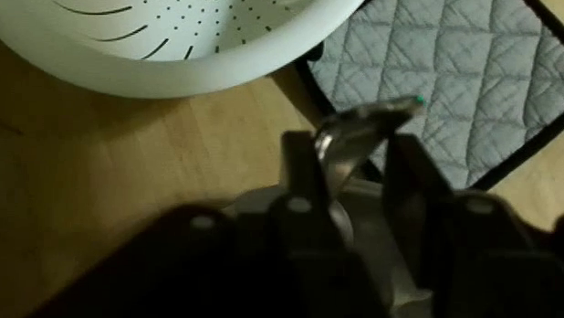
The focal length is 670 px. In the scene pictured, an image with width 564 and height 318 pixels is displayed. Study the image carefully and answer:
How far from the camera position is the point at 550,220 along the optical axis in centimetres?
46.6

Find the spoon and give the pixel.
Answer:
[352,137]

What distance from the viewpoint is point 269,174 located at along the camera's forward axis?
1.581ft

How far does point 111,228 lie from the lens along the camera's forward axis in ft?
1.591

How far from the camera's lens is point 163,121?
1.607 feet

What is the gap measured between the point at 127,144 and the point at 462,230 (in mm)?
394

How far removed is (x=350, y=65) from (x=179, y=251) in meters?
0.372

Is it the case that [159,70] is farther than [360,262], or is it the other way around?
[159,70]

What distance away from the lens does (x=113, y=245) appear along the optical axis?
483mm

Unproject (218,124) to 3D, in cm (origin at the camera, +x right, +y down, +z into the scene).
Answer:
(-4.7, -2.5, 48.7)

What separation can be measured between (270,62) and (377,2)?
0.567 ft

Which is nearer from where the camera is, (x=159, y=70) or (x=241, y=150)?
(x=159, y=70)

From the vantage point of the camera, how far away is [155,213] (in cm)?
48.4

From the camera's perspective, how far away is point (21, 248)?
487 mm

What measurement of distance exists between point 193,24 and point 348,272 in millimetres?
405

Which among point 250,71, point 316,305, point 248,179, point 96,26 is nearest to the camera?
point 316,305

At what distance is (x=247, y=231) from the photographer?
0.128m

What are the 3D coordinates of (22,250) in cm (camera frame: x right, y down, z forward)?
(-19.2, 6.8, 48.7)
